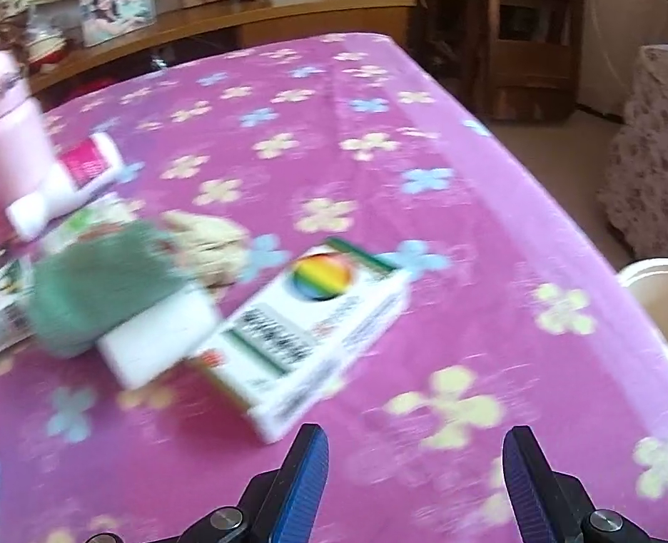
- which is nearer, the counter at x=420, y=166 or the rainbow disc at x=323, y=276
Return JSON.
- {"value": "rainbow disc"}
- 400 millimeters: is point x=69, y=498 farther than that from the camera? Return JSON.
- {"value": false}
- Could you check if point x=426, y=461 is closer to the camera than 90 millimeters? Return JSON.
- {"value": false}
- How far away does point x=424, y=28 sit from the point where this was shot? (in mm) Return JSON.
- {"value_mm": 1490}
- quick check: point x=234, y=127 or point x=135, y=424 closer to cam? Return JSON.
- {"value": "point x=135, y=424"}
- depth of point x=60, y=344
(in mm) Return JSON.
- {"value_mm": 192}
